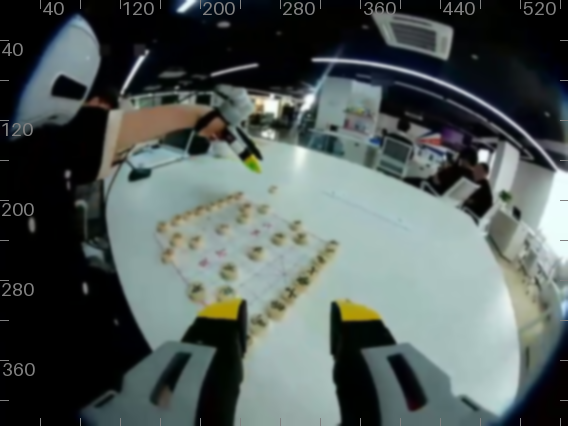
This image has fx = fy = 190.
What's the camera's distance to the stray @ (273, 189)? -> 533 millimeters.
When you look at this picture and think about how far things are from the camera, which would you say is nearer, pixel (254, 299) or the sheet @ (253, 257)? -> Pixel (254, 299).
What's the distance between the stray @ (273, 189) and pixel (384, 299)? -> 402 millimeters.
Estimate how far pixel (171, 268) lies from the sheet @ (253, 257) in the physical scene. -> 140 millimeters.
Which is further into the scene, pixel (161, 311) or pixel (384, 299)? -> Pixel (384, 299).
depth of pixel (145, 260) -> 248 millimeters.
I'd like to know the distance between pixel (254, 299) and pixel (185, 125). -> 373 millimeters.
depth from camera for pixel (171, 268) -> 250 millimeters.
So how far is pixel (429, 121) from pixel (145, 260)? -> 6275 millimeters.
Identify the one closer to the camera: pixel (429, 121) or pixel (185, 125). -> Pixel (185, 125).
